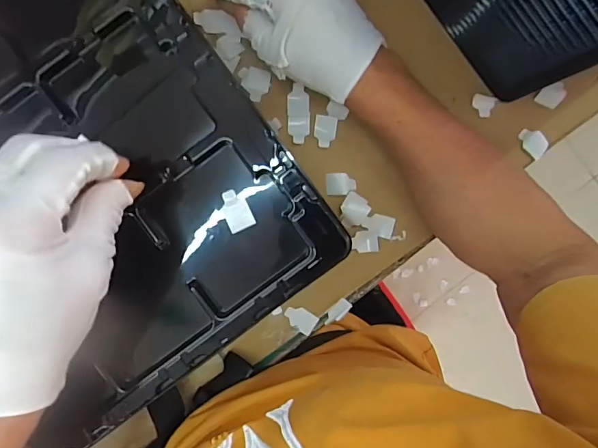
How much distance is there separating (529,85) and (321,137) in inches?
6.05

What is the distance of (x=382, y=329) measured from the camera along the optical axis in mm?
400

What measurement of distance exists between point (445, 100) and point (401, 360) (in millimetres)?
220

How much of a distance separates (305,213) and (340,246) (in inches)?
1.30

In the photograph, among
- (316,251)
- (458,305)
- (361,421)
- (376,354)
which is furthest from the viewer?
(458,305)

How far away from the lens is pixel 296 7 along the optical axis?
10.82 inches

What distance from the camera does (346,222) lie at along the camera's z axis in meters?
0.360

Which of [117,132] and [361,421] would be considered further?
[117,132]

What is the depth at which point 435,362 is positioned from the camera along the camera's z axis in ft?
1.407

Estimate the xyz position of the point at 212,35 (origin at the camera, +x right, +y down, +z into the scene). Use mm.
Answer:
(-68, -148, 347)

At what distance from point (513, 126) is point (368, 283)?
0.556ft

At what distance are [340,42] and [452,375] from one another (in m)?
1.011

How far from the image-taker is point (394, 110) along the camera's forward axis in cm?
30.3

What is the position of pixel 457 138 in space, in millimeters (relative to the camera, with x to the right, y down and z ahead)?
(110, -59, 305)

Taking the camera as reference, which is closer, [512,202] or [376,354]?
[512,202]

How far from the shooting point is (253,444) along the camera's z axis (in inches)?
10.11

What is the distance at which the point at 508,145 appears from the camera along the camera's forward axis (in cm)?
34.4

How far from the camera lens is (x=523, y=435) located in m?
0.196

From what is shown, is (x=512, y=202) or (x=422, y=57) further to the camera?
(x=422, y=57)

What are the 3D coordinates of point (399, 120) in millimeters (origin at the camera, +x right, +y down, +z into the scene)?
(69, -71, 304)

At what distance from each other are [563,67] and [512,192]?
0.083 m

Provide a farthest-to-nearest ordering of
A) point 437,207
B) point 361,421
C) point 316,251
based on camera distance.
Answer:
1. point 437,207
2. point 316,251
3. point 361,421

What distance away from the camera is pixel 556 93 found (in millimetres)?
339
